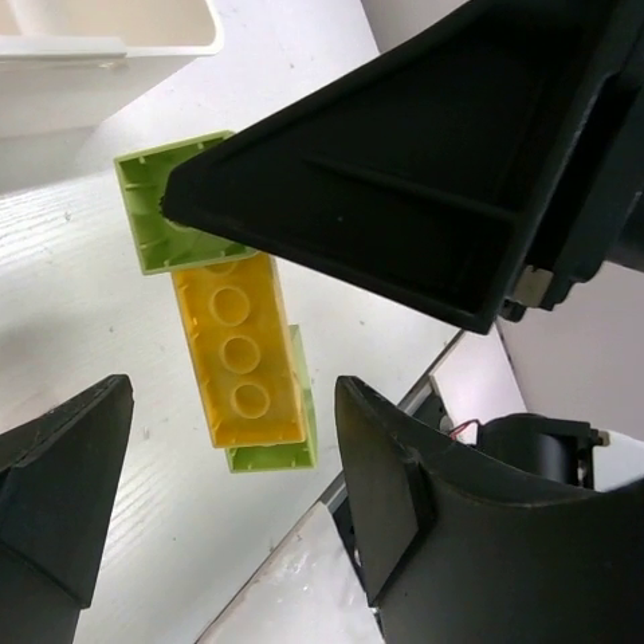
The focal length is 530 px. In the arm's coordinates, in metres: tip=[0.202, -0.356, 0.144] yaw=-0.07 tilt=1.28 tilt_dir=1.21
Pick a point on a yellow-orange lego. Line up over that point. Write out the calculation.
Yellow-orange lego: at (232, 307)
Where the gripper would land: (194, 395)
Error right in the picture ≈ 0.000 m
Error up in the picture ≈ 0.024 m
Picture right, in the arm's axes = (cos(yaw), sin(yaw)) = (cos(-0.07), sin(-0.07)) = (0.998, -0.070)
Picture up, in the arm's axes = (-sin(yaw), cos(yaw)) = (0.070, 0.998)
Move = error right × picture right + error up × picture up = 0.000 × (0.998, -0.070) + 0.024 × (0.070, 0.998) = (0.002, 0.024) m
Goal = tip + move = (0.202, -0.356) + (0.002, 0.024) = (0.204, -0.332) m
Length of the move = √(0.002² + 0.024²) = 0.024 m
Already lined up (within 0.02 m)? 0.024 ≥ 0.02, so no
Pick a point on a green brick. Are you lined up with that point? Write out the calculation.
Green brick: at (169, 247)
Where the gripper would land: (194, 395)
Error right in the picture ≈ -0.025 m
Error up in the picture ≈ 0.035 m
Picture right, in the arm's axes = (cos(yaw), sin(yaw)) = (cos(-0.07), sin(-0.07)) = (0.998, -0.070)
Picture up, in the arm's axes = (-sin(yaw), cos(yaw)) = (0.070, 0.998)
Move = error right × picture right + error up × picture up = -0.025 × (0.998, -0.070) + 0.035 × (0.070, 0.998) = (-0.022, 0.037) m
Goal = tip + move = (0.202, -0.356) + (-0.022, 0.037) = (0.180, -0.319) m
Length of the move = √((-0.022)² + 0.037²) = 0.043 m
Lined up (within 0.02 m)? 0.043 ≥ 0.02, so no
